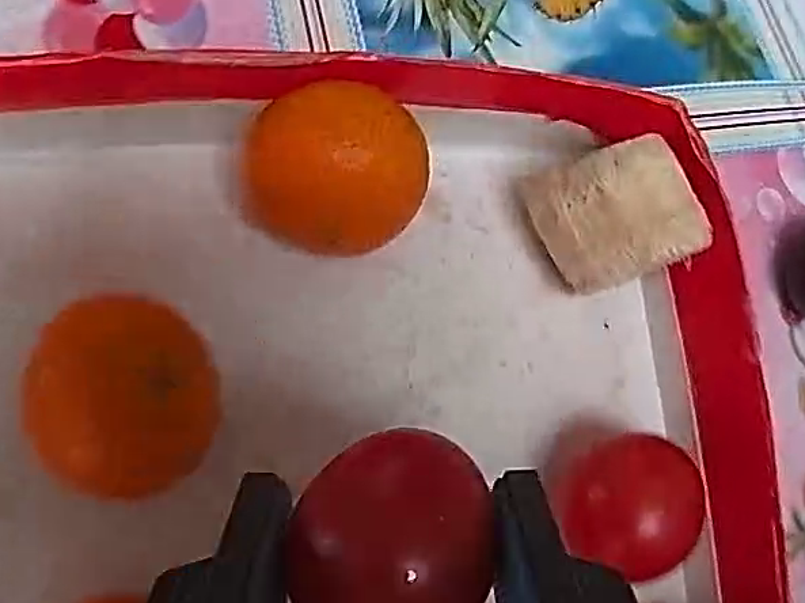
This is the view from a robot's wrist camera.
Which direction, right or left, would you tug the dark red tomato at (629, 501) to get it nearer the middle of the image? left
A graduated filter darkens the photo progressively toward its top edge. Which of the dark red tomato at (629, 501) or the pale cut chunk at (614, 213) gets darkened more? the pale cut chunk
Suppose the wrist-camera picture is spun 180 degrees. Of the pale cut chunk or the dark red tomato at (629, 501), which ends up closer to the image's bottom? the pale cut chunk
